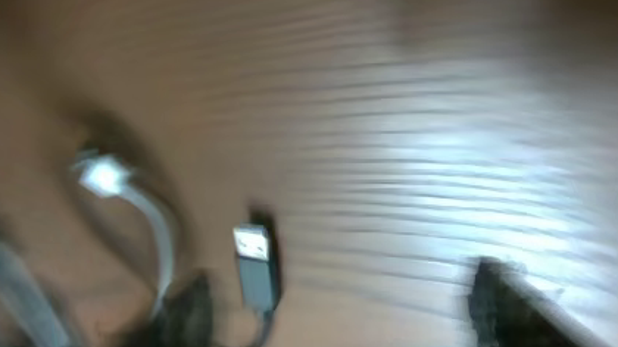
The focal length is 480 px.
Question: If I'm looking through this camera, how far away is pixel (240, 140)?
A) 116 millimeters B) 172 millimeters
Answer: B

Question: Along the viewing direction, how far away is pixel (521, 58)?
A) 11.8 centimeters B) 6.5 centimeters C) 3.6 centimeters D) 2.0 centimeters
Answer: A

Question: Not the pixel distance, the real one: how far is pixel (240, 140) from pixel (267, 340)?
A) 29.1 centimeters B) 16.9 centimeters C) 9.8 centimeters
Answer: C

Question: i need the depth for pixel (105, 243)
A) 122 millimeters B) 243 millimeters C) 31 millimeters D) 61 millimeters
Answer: B

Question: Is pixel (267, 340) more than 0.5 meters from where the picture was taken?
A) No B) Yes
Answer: A

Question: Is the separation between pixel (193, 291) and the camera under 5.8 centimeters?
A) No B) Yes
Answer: A

